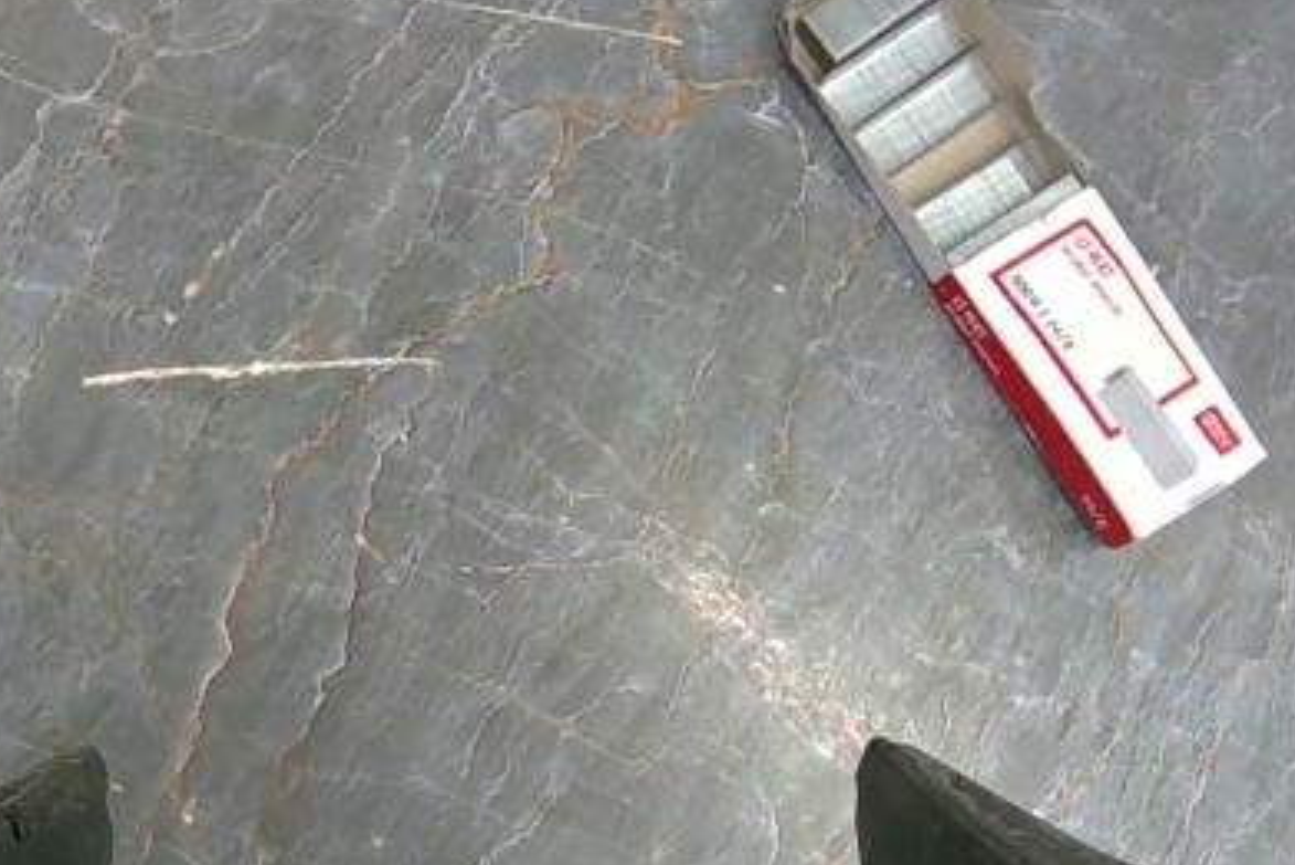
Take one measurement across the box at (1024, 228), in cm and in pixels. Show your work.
True size: about 4.0 cm
Endpoints: (932, 286), (1090, 189)
Size in pixels = sqrt((1090 - 932)^2 + (286 - 189)^2) = 185 px
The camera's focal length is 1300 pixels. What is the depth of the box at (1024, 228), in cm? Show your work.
Distance from the camera = focal length * true size / size in pixels = 1300 * 4.0 / 185 = 28.1 cm
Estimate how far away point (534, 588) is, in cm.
26.5
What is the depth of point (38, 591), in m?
0.252
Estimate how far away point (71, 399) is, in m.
0.255
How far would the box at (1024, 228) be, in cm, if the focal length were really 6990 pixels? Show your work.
Distance from the camera = focal length * true size / size in pixels = 6990 * 4.0 / 185 = 151.1 cm
